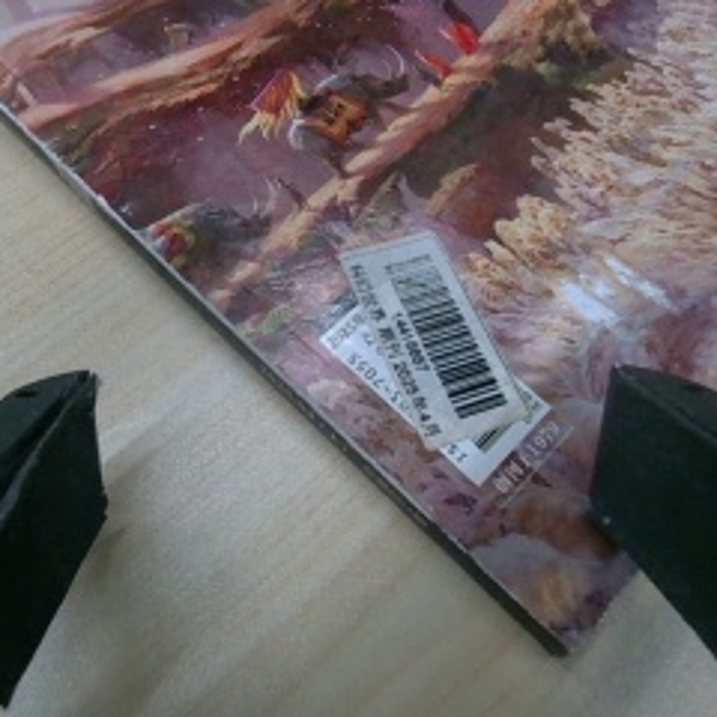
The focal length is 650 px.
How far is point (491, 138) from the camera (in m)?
0.135
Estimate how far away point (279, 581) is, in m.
0.100
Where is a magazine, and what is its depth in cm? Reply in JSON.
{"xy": [473, 201], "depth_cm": 12.7}
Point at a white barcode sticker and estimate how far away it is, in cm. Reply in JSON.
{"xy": [452, 377], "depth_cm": 11.1}
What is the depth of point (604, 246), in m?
0.124
